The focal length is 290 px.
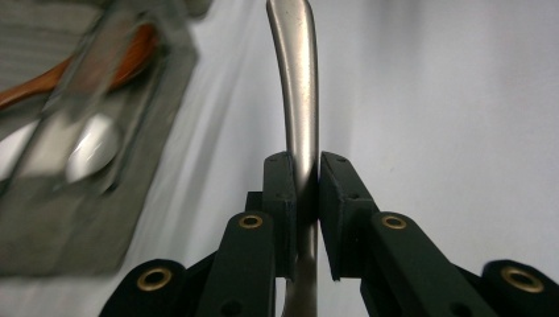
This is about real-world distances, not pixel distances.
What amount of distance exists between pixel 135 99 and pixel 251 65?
0.077 meters

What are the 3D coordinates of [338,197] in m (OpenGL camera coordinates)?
(0.016, -0.010, -0.077)

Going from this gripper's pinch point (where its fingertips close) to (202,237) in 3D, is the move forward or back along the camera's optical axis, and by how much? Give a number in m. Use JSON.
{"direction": "forward", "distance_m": 0.035}

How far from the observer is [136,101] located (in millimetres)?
180

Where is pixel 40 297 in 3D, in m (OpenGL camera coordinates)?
(-0.117, -0.068, -0.139)

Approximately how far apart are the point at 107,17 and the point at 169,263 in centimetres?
9.8

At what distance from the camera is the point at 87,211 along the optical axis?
15.4 centimetres

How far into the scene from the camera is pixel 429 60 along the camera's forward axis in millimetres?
188

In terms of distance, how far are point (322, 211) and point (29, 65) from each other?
8.98 inches

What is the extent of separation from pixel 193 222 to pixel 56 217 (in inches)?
2.99

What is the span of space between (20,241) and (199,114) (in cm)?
11.6

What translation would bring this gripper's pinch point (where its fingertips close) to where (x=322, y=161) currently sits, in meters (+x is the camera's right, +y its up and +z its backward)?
(0.005, 0.006, 0.017)

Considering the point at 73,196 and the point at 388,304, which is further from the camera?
the point at 73,196

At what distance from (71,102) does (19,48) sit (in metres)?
0.164

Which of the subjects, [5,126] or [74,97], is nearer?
[74,97]

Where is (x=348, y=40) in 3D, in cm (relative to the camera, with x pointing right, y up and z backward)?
(4.8, 8.2, -19.7)

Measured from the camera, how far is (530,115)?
171 millimetres

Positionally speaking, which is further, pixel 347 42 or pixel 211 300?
pixel 347 42

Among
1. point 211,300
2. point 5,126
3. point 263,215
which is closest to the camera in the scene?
point 211,300

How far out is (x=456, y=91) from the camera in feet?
0.587

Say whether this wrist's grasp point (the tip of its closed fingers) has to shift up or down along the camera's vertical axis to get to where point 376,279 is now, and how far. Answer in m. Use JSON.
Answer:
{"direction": "down", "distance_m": 0.022}

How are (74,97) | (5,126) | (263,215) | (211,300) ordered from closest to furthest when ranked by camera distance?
(211,300), (263,215), (74,97), (5,126)

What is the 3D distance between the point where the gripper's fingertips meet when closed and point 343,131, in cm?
6.8

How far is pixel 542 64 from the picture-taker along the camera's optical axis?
0.185m

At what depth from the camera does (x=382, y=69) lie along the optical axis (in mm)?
187

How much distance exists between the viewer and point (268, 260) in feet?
0.191

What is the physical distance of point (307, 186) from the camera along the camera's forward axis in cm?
9.6
